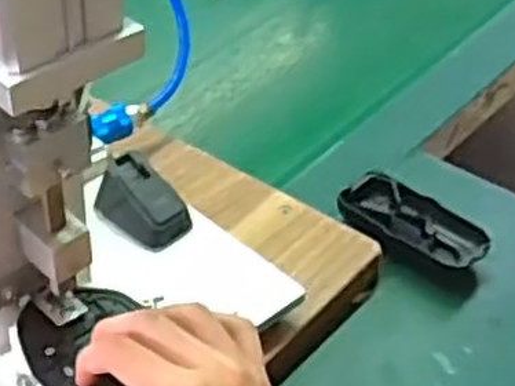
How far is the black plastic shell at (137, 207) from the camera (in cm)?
65.9
